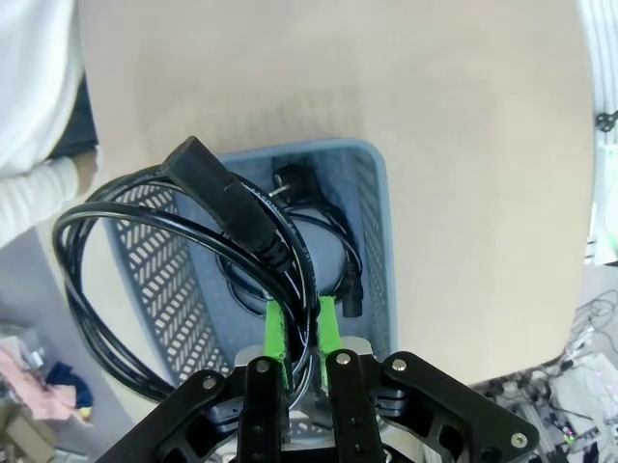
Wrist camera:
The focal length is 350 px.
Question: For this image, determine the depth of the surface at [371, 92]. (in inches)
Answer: 12.9 inches

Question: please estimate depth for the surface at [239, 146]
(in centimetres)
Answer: 35.3 centimetres

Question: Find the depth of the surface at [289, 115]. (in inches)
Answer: 13.4 inches

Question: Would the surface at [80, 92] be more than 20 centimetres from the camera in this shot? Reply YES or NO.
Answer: YES

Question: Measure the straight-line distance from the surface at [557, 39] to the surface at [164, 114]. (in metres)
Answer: 0.458 metres

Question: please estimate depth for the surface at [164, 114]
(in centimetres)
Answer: 34.1 centimetres

